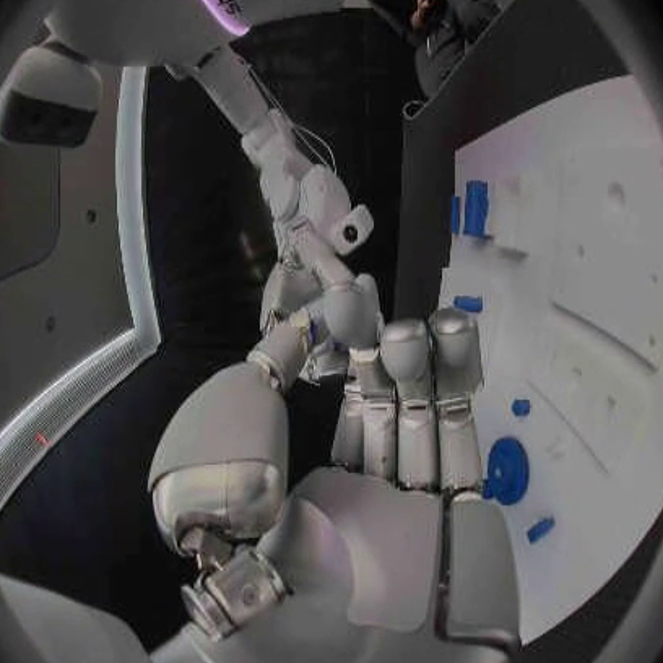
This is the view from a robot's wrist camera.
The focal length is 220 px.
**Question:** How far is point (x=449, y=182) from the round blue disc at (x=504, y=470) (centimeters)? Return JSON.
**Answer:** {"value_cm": 36.4}

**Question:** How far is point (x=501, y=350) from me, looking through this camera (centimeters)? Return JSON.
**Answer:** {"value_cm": 20.9}

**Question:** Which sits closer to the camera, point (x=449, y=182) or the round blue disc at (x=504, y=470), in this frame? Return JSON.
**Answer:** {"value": "round blue disc at (x=504, y=470)"}

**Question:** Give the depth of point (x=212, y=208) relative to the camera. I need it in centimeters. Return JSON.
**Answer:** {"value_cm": 91.1}

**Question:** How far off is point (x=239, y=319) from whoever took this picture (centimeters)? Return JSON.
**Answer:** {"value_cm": 116.3}

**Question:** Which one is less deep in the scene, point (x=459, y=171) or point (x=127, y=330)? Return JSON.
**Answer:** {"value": "point (x=459, y=171)"}

